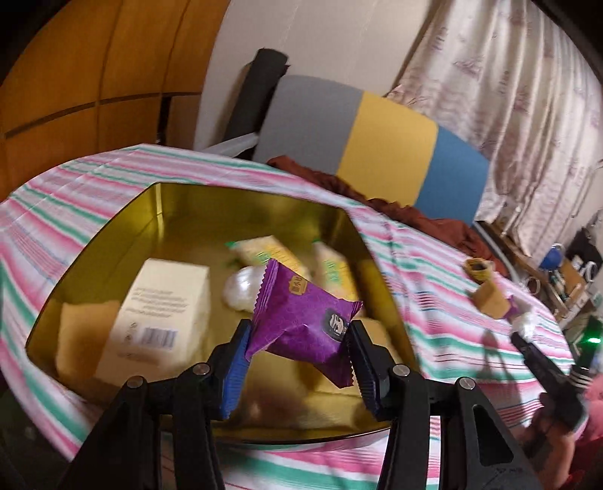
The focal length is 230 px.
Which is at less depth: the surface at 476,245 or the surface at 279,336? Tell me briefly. The surface at 279,336, I think.
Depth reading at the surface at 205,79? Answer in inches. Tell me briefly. The depth is 37.1 inches.
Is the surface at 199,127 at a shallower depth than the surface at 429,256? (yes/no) no
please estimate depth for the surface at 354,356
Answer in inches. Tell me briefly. Estimated at 3.7 inches.
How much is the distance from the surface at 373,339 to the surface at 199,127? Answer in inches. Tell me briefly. About 58.4 inches, straight-line.
